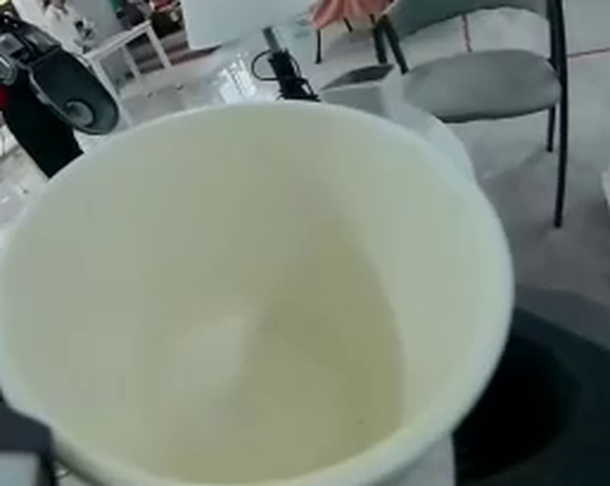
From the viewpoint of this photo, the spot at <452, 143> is forty-two centimetres away.
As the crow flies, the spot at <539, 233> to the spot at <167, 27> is four hundred seventy-four centimetres.
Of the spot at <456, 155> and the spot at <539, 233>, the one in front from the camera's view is the spot at <456, 155>.
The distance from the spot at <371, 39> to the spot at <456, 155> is two hundred forty-four centimetres.
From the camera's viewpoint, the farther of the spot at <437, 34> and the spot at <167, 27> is the spot at <167, 27>.
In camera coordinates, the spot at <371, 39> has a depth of two hundred thirty-eight centimetres.
